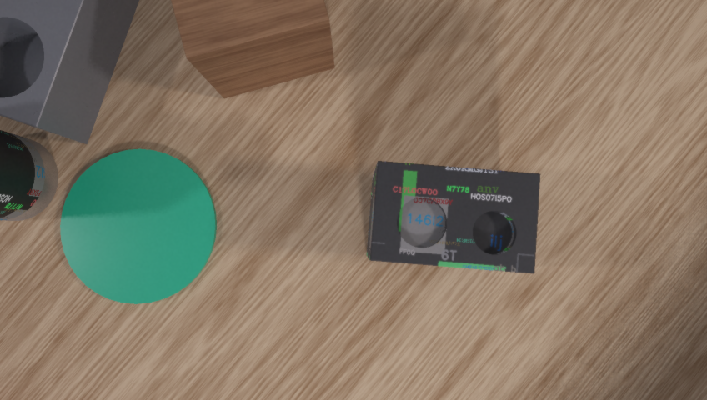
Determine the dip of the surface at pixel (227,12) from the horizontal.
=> 0°
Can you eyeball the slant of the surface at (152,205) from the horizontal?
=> 0°
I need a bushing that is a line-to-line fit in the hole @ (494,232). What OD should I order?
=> 20 millimetres
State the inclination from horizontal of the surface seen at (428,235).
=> 0°
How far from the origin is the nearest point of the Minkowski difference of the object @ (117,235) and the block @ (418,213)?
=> 89 millimetres
